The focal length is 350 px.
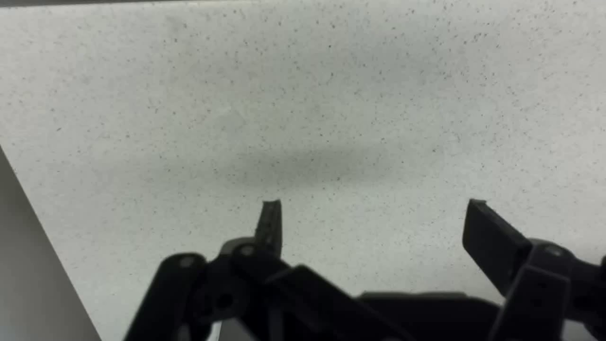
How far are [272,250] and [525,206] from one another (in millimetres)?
318

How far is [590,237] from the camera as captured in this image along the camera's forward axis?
37.0cm

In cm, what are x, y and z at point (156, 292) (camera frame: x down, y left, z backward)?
(3.3, 4.1, -9.5)

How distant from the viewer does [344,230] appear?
0.35 metres

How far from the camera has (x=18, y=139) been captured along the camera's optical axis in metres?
0.29

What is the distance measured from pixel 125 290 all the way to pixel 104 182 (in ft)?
0.47

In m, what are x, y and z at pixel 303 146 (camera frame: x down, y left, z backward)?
(-0.023, 0.002, -0.303)

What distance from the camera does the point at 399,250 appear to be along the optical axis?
36.9cm

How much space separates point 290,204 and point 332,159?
6.1cm

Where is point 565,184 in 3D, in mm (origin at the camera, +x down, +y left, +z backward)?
(12, -250, -334)

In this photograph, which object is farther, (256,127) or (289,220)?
(289,220)

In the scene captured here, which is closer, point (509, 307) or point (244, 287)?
point (509, 307)

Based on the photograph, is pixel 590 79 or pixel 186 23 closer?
pixel 186 23

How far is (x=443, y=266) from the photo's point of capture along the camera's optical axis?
0.38 meters

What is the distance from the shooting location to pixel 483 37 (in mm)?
264

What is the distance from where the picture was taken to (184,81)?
0.27 metres

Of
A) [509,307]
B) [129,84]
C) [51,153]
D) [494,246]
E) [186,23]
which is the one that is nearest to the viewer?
[509,307]

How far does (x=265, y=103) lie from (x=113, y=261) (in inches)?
9.38

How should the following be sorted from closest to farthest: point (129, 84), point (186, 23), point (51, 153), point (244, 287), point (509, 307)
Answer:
point (509, 307) → point (244, 287) → point (186, 23) → point (129, 84) → point (51, 153)

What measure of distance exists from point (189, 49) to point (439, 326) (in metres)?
0.25

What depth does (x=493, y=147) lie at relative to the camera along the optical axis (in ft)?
1.02

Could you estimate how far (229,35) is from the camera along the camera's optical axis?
256 millimetres

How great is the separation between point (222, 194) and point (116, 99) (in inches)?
4.65
